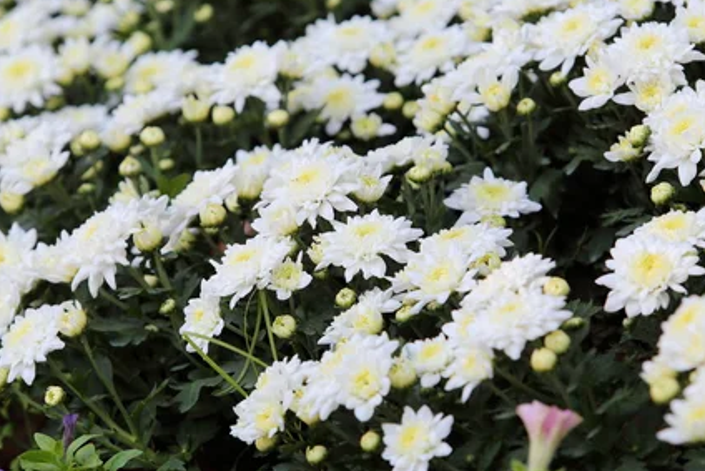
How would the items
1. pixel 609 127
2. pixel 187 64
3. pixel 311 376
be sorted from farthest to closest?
pixel 187 64 > pixel 609 127 > pixel 311 376

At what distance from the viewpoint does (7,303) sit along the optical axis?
3.24 metres

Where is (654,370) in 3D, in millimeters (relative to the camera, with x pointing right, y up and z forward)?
(575, -256, 2334)

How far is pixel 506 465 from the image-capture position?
258 centimetres

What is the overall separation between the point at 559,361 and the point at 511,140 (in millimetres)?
959

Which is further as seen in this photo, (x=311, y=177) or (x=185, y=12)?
(x=185, y=12)

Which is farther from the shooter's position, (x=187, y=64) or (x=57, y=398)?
(x=187, y=64)

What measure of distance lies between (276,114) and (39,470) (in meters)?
1.31

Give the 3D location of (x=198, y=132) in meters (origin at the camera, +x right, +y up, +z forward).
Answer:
(-0.46, 0.31, 3.71)

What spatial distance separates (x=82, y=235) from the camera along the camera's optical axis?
3154 millimetres

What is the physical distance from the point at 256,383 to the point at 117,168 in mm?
1415

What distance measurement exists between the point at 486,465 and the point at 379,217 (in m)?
0.68

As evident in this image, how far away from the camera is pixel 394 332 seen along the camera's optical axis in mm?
2844

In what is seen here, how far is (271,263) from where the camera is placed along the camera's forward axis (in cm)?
284

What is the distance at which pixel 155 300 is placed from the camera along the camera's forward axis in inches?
130

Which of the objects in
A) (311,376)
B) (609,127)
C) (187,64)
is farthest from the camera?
(187,64)

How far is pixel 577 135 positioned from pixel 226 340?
44.2 inches

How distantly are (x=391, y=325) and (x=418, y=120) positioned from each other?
781 mm

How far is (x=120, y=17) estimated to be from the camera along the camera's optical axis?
15.5 ft

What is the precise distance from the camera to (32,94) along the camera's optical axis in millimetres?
4265

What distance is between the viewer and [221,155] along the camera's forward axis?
3889 mm

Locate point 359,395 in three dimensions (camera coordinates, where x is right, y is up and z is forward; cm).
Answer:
(2, -33, 252)

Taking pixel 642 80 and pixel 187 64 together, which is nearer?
pixel 642 80
